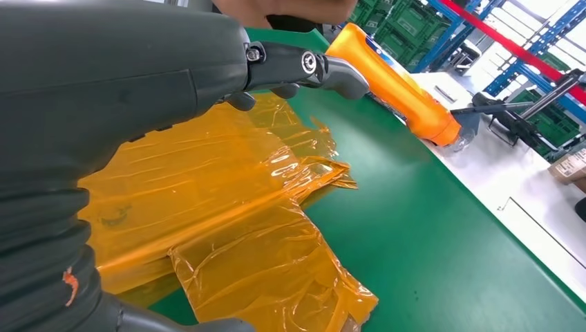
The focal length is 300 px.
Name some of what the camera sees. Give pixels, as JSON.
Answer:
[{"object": "orange bottle", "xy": [394, 86]}]

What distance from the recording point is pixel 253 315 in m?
0.21
